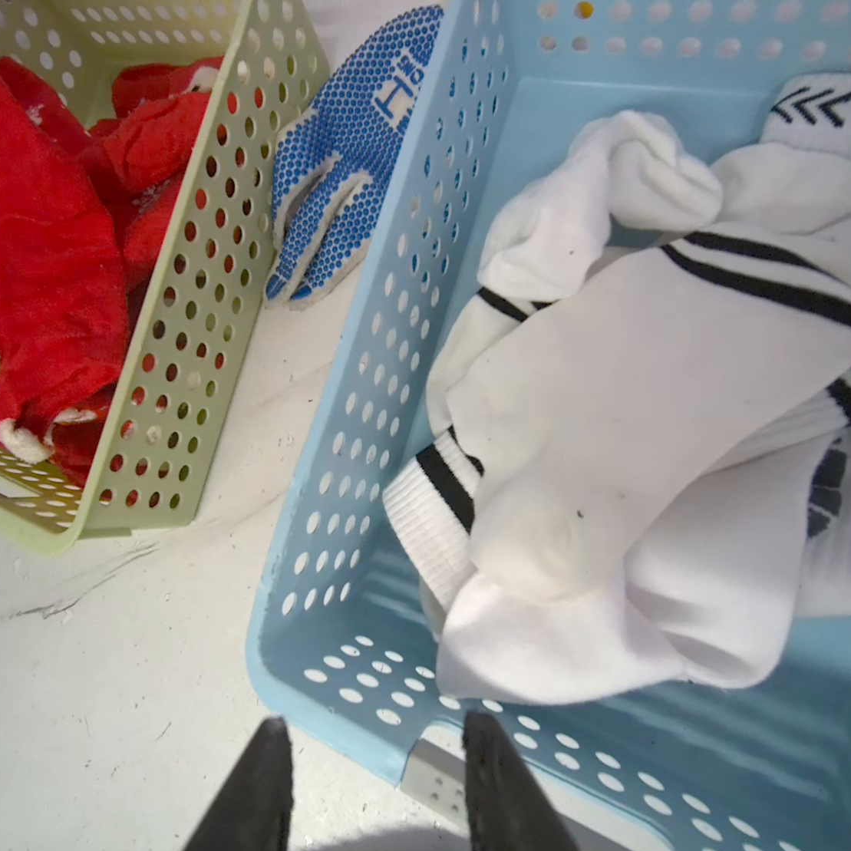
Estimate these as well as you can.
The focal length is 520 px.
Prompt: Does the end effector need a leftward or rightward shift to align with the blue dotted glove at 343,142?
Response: left

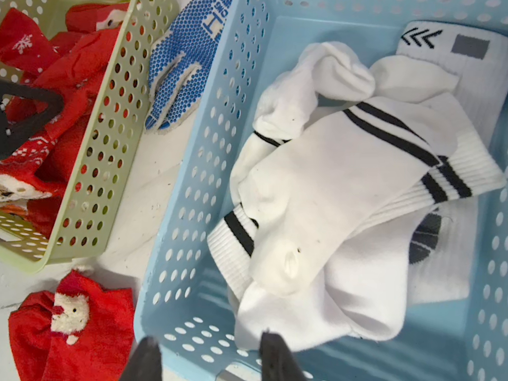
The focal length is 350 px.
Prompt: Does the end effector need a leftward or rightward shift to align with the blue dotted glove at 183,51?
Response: left

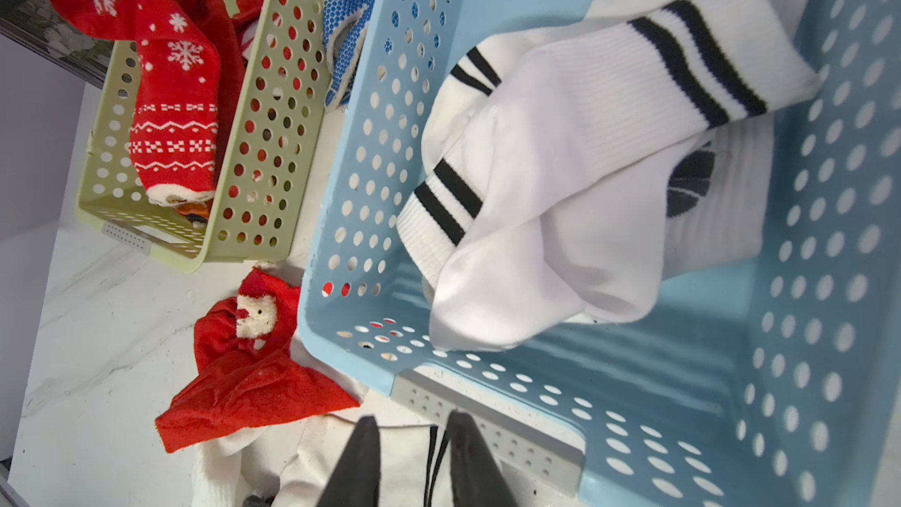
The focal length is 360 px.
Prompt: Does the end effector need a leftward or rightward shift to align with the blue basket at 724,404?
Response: right

